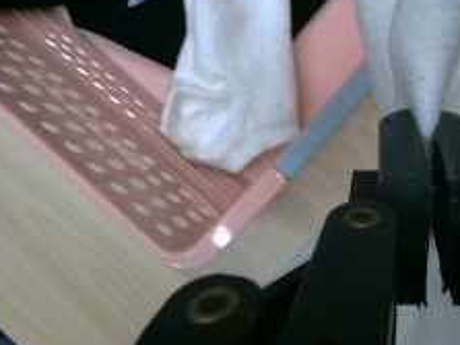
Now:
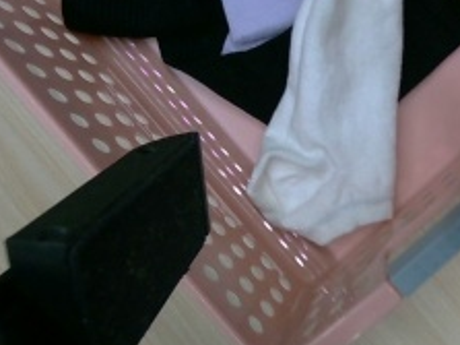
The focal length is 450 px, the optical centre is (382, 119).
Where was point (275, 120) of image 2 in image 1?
[180, 63]
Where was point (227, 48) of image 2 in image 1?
[130, 5]
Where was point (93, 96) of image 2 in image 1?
[1, 53]
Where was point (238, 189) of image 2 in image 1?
[153, 131]
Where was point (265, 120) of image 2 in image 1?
[172, 66]
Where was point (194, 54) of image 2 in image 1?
[102, 15]
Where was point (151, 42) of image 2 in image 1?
[60, 9]
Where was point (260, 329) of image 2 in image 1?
[170, 233]
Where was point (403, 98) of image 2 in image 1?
[298, 32]
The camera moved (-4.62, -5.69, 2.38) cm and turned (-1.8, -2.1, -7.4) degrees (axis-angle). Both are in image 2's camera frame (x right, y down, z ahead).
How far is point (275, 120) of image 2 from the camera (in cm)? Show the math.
In image 1: (180, 63)
Lens distortion: small
With the camera's turn undone = (180, 63) rotated by (1.8, 2.1, 7.4) degrees = (208, 25)
Shift in y = 25 - 120 = -95 px
Pixels from centre = 25 - 119 = -94 px
Depth = (focal length * move down - pixels from centre * move ahead) / shift = (450 * (-5.69) - (-94) * 2.38) / (-95) = (-2560.5 - (-223.72)) / (-95) = -2336.78 / (-95) = 24.6 cm
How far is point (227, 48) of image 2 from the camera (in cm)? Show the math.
In image 1: (130, 5)
Lens distortion: small
With the camera's turn undone = (130, 5) rotated by (1.8, 2.1, 7.4) degrees = (166, -38)
Shift in y = -38 - 48 = -86 px
Pixels from centre = -38 - 119 = -157 px
Depth = (focal length * move down - pixels from centre * move ahead) / shift = (450 * (-5.69) - (-157) * 2.38) / (-86) = (-2560.5 - (-373.66)) / (-86) = -2186.84 / (-86) = 25.4 cm
